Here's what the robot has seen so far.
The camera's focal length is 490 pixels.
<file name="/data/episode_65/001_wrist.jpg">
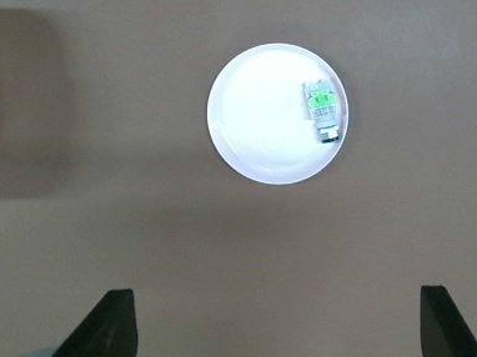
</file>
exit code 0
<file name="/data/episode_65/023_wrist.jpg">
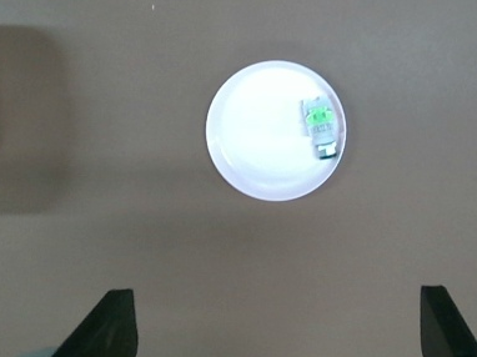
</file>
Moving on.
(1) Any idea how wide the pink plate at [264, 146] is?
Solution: 0.18 meters.
